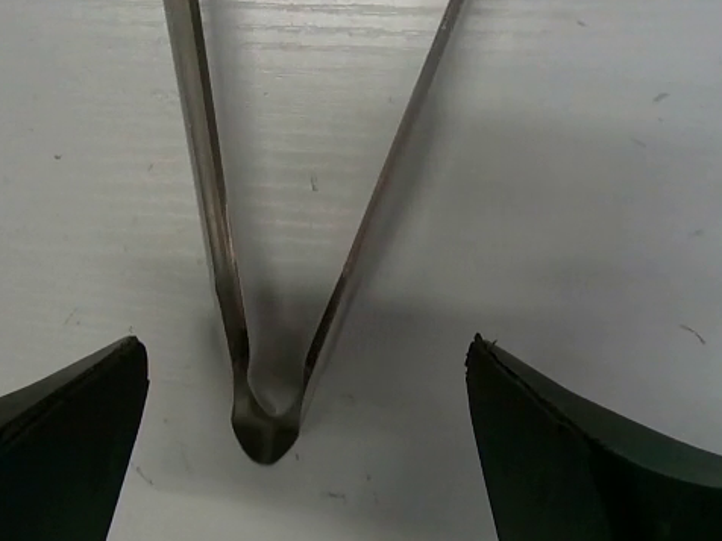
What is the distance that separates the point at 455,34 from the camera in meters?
0.149

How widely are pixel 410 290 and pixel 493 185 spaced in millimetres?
37

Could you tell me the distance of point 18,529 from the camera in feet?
0.281

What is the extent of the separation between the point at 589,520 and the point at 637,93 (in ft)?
0.363

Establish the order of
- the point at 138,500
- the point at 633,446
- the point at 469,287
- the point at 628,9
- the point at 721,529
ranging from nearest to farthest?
the point at 721,529
the point at 633,446
the point at 628,9
the point at 469,287
the point at 138,500

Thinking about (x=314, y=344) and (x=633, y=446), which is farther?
(x=314, y=344)

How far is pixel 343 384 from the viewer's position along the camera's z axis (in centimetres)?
18.0

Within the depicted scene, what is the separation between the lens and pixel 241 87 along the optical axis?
6.13 inches

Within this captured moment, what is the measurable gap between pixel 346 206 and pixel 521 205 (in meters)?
0.047

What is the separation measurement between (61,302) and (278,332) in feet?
0.223

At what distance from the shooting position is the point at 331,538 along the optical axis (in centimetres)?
19.9

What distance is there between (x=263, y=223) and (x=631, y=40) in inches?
4.09

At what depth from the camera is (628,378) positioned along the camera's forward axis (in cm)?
17.4

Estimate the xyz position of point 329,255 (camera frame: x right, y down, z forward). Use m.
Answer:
(-0.009, -0.004, 0.168)

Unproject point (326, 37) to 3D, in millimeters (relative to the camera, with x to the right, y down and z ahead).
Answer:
(-9, -59, 151)

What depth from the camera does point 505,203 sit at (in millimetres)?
161

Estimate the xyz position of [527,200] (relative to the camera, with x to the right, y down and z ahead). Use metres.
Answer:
(0.044, -0.018, 0.160)

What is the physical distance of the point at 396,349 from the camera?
0.176m

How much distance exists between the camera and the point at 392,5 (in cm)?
14.7

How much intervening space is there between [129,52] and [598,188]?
0.420 feet

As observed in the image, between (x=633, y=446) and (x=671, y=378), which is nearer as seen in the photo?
(x=633, y=446)

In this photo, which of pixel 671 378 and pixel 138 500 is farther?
pixel 138 500

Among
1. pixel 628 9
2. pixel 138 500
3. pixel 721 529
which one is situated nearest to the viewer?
pixel 721 529
